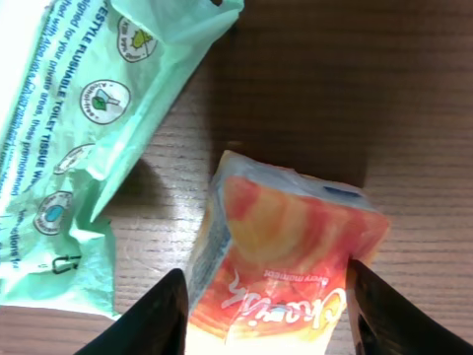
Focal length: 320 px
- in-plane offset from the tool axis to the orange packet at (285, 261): right by 8 millimeters and up by 14 millimeters
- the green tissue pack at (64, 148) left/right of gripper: left
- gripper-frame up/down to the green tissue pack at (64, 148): up by 45 millimeters
